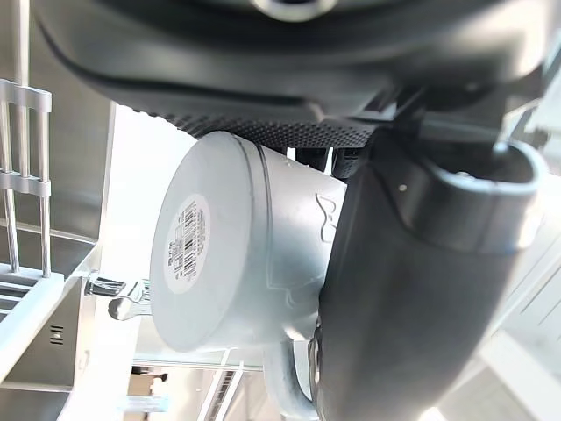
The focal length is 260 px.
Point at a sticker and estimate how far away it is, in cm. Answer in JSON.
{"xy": [189, 230], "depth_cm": 8.1}
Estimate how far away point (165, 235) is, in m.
0.092
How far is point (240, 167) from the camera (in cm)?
7.1
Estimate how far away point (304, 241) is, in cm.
7.2
